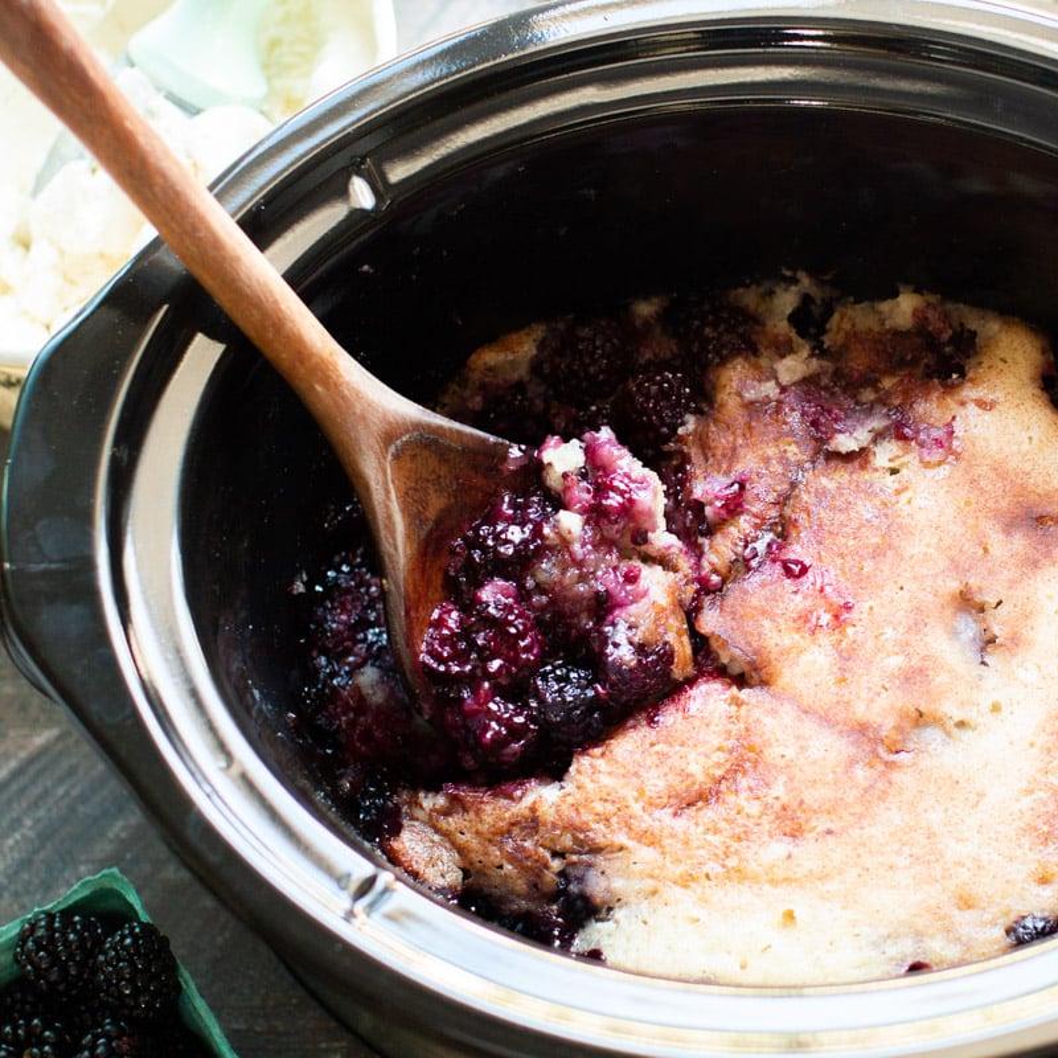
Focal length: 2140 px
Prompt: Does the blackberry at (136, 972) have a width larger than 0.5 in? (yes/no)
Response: Yes.

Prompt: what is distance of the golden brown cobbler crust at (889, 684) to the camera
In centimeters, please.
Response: 50.3 cm from the camera.

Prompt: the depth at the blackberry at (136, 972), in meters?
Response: I'd estimate 0.500 m.

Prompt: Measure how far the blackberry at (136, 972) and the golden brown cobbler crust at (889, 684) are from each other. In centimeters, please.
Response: They're about 18.8 cm apart.

